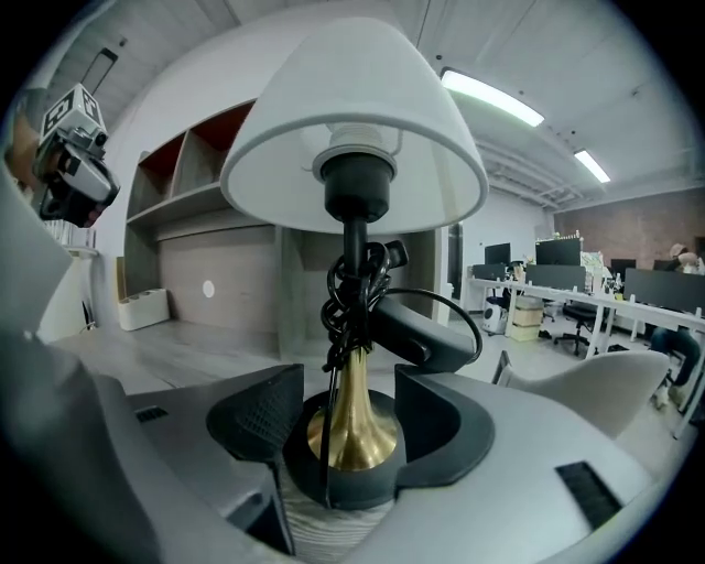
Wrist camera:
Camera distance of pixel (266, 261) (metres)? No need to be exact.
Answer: About 0.38 m.
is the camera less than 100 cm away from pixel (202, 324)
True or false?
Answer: True.
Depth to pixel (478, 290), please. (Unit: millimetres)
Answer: About 2945 mm.
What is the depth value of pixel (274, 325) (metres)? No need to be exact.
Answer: About 0.40 m.
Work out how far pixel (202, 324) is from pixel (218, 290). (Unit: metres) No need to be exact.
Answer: About 0.14 m.
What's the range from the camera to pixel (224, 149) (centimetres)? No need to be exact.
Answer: About 35 cm.
